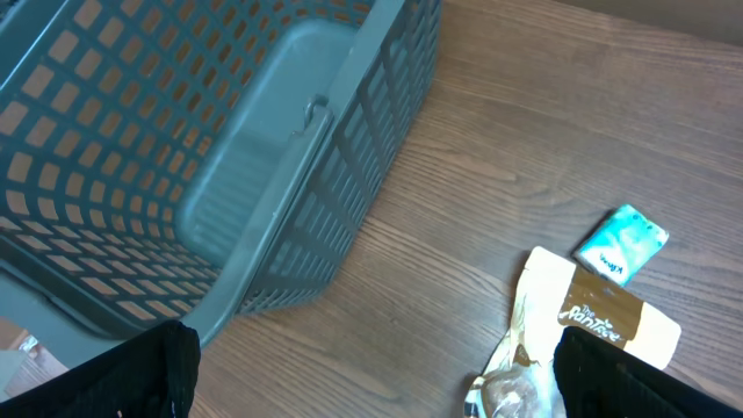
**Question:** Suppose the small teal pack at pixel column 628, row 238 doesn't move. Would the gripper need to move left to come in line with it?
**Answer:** No.

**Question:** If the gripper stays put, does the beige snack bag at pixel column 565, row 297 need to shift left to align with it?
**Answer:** Yes.

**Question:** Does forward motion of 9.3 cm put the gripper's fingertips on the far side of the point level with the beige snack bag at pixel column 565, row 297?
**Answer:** No.

